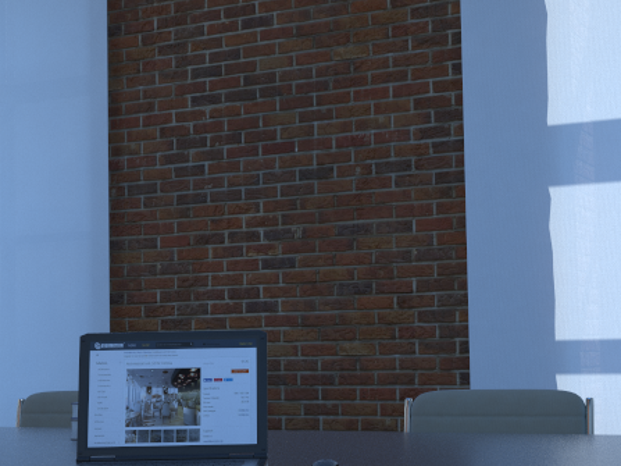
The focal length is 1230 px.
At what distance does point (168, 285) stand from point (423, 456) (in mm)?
3340

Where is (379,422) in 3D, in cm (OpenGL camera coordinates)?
(30, -82, -532)

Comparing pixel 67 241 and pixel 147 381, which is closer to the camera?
pixel 147 381

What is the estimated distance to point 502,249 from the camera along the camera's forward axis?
16.6 ft

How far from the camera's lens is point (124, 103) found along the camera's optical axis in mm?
6068

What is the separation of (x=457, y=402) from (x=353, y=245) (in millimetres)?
1938

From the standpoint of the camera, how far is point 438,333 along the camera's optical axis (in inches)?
206

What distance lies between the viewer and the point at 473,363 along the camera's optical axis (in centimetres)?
507

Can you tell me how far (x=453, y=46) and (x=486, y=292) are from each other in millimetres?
1076

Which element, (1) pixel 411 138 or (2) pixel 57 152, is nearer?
(1) pixel 411 138

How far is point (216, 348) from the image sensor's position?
2561 millimetres

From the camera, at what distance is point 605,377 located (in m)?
4.82

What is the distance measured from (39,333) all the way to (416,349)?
1.98m

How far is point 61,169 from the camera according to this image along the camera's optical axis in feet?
20.1

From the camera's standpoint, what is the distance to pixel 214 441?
251 cm

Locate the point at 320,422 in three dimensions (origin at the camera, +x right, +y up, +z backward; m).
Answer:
(0.04, -0.84, -5.45)

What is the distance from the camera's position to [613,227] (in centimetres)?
485

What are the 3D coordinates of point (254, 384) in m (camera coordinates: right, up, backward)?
(-0.11, -0.31, -2.54)

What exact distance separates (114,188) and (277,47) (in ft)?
3.56

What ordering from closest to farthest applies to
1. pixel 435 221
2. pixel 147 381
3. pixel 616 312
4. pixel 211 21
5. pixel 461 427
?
pixel 147 381 < pixel 461 427 < pixel 616 312 < pixel 435 221 < pixel 211 21

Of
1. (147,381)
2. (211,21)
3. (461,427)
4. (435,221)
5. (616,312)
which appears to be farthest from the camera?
(211,21)

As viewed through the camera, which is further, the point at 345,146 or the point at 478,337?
the point at 345,146

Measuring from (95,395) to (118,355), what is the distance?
0.31 feet
